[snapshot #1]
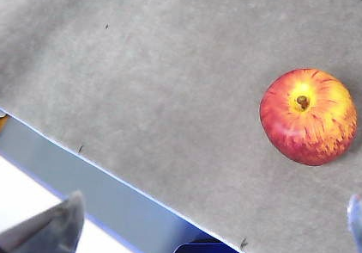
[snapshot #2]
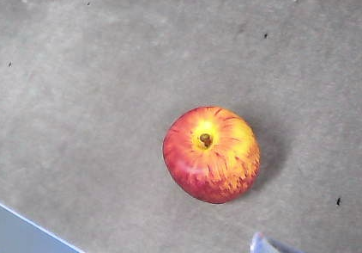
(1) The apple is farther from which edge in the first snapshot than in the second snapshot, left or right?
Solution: left
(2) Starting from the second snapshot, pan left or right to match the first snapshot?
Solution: left
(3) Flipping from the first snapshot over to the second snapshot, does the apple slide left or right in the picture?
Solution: left
